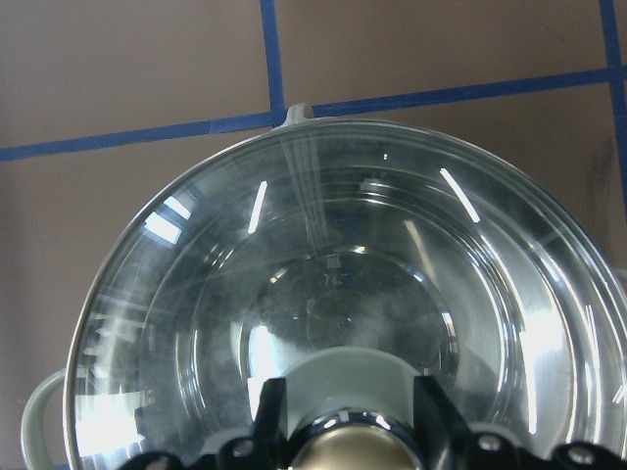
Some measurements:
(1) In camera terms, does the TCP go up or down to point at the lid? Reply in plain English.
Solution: In the wrist camera image, pointing straight at the lid requires the gripper to move up.
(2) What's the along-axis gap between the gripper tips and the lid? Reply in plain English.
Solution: The lid lies ahead of the gripper tips, along the gripper axis, by 4.5 in.
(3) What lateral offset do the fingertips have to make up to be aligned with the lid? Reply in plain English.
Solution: The horizontal offset in the image from the tool tip to the lid is 1.2 in right.
